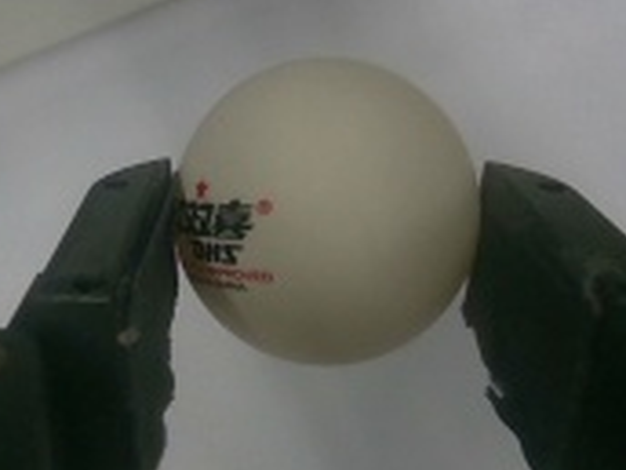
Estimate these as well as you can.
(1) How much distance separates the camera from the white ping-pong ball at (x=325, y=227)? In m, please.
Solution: I'd say 0.079 meters.
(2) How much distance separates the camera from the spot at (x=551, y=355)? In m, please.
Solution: I'd say 0.081 meters.
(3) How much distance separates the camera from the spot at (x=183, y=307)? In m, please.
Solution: I'd say 0.244 meters.
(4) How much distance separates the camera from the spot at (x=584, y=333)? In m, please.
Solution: I'd say 0.075 meters.
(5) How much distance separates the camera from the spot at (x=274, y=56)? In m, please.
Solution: I'd say 0.262 meters.
